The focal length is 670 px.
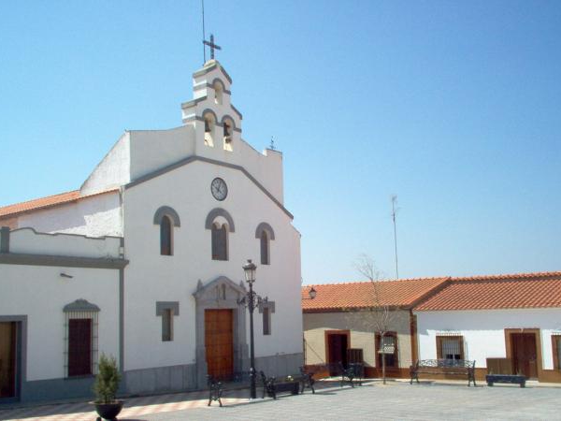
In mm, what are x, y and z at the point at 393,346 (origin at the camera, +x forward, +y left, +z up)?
(27822, -4685, -5657)

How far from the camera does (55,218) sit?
80.1 feet

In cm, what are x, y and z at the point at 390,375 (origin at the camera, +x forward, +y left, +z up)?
(2771, -455, -684)

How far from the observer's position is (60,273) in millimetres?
20229

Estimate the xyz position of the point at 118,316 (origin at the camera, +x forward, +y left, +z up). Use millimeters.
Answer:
(21473, 5173, -3384)

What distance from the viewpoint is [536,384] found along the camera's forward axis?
23552mm

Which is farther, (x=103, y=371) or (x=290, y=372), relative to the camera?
(x=290, y=372)

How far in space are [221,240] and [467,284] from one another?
1106 centimetres

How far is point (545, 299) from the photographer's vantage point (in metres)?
24.5

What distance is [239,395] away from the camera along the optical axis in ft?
71.6

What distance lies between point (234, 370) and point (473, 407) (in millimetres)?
10509

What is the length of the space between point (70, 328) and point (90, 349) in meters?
0.94

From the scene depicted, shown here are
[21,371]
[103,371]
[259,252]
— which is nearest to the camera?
[103,371]

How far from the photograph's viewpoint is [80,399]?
65.9ft

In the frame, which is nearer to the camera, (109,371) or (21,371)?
(109,371)

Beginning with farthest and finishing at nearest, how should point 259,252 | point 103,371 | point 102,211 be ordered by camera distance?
point 259,252, point 102,211, point 103,371

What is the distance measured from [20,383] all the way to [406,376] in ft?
49.3

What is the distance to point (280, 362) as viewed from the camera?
89.3ft

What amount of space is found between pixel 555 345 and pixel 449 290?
578 cm

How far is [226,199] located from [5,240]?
909cm

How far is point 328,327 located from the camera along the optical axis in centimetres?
3066

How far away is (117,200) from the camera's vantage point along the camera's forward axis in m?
22.4

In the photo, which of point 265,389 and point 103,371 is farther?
point 265,389
